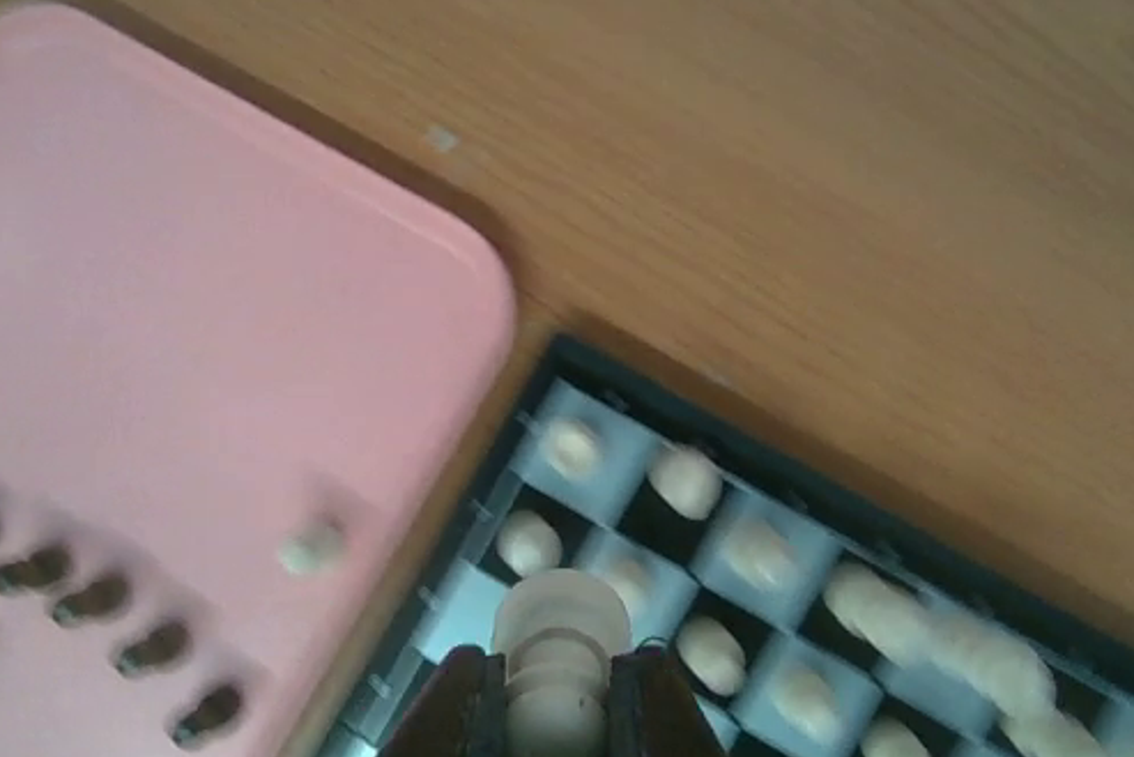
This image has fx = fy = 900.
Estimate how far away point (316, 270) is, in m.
0.307
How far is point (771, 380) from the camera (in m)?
0.296
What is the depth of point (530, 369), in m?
0.300
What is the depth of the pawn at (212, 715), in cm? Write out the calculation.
True size ~ 2.6 cm
Opposite edges: (179, 745), (239, 691)
Size in the image = sqrt((239 - 179)**2 + (745 - 691)**2) = 81 px
Depth = focal length * true size / size in the image = 900 * 2.6 / 81 = 28.9 cm
